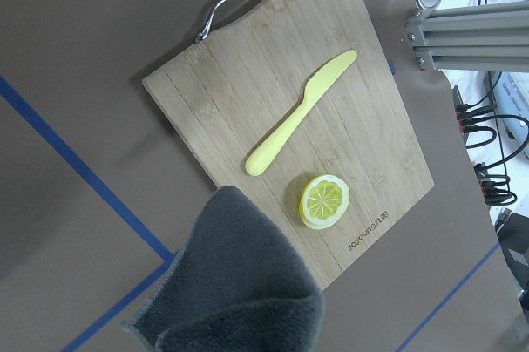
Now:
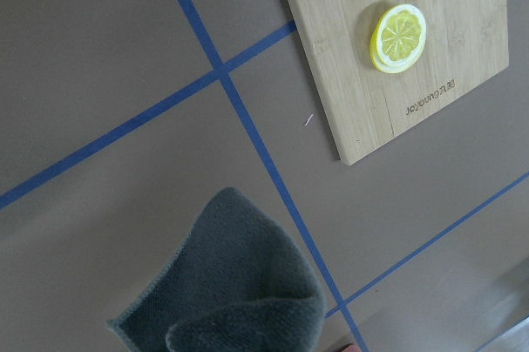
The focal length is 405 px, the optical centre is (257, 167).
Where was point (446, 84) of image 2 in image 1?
[380, 216]
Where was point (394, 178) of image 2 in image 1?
[354, 300]
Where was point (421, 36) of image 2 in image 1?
[343, 194]
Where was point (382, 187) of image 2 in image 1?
[344, 311]
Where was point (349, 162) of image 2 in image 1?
hidden
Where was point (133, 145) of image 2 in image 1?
[102, 341]
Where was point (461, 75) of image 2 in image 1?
[392, 205]
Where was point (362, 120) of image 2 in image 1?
[309, 266]
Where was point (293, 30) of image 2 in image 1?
hidden
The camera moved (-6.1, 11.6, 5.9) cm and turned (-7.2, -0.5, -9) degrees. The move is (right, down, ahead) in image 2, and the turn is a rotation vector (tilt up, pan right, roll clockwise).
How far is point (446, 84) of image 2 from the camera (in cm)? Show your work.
Same point in image 1: (380, 216)
Lens distortion: small
Without the rotation = (380, 216) rotated by (7.2, 0.5, 9) degrees = (377, 184)
Disparity in y = 184 - 84 = 100 px
Pixels from centre = 184 - 167 = 17 px
Depth = (focal length · move down - pixels from centre · move ahead) / disparity = (405 · 11.6 - 17 · 5.9) / 100 = (4698 - 100.3) / 100 = 4597.7 / 100 = 46.0 cm
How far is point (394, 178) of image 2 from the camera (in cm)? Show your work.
Same point in image 1: (354, 300)
Lens distortion: small
Without the rotation = (354, 300) rotated by (7.2, 0.5, 9) degrees = (337, 259)
Disparity in y = 259 - 178 = 81 px
Pixels from centre = 259 - 167 = 92 px
Depth = (focal length · move down - pixels from centre · move ahead) / disparity = (405 · 11.6 - 92 · 5.9) / 81 = (4698 - 542.8) / 81 = 4155.2 / 81 = 51.3 cm
